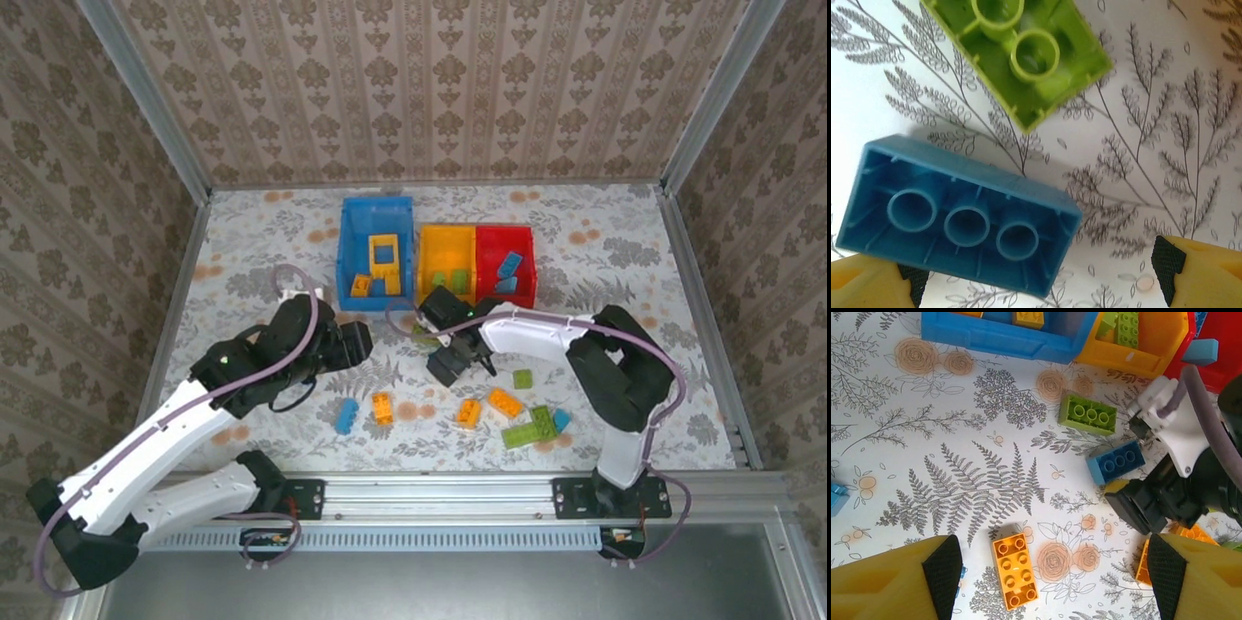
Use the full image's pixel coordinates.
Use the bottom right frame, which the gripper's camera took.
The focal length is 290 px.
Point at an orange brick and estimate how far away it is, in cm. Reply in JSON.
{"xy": [1014, 560], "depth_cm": 26.9}
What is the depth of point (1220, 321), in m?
0.419
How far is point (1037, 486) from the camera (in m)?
0.311
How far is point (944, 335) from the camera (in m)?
0.262
